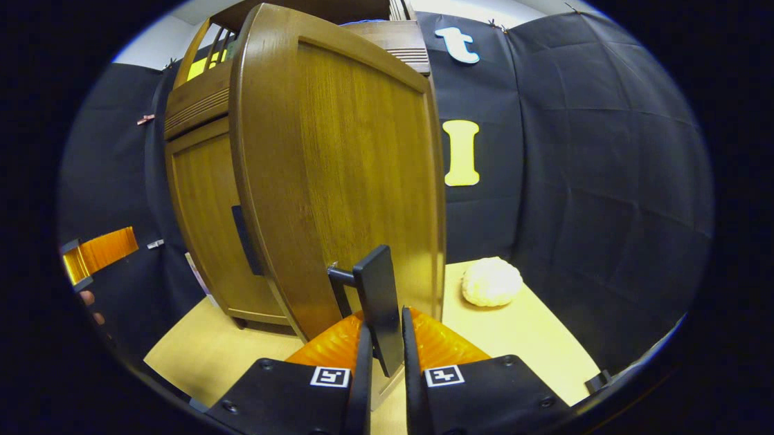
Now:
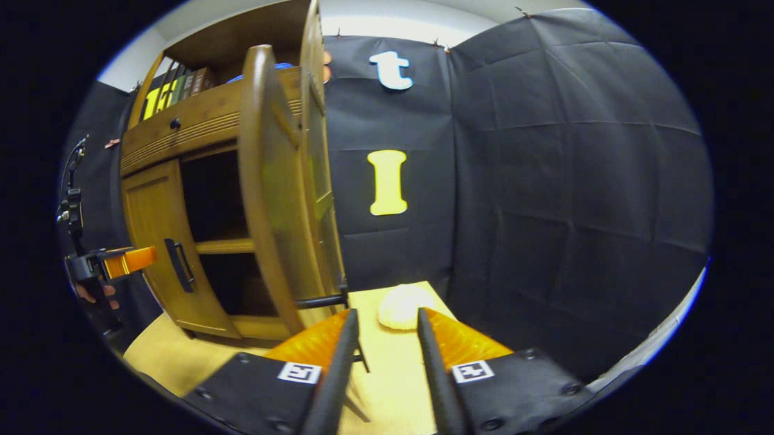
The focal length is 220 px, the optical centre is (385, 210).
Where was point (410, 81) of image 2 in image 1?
[477, 56]
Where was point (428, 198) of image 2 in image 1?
[499, 172]
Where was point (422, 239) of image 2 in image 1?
[491, 215]
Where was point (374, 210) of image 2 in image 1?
[448, 180]
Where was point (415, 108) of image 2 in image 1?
[484, 82]
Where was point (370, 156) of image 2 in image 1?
[444, 125]
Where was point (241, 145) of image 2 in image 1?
moved
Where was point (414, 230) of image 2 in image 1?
[483, 203]
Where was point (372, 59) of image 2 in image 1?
[438, 33]
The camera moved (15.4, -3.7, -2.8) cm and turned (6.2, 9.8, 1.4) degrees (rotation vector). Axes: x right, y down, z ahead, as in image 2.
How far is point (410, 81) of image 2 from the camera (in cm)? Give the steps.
Same point in image 1: (477, 56)
Lens distortion: too large to triangulate
Estimated depth ~ 90.9 cm
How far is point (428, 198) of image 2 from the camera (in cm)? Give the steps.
Same point in image 1: (499, 172)
Lens distortion: too large to triangulate
Estimated depth ~ 104.0 cm
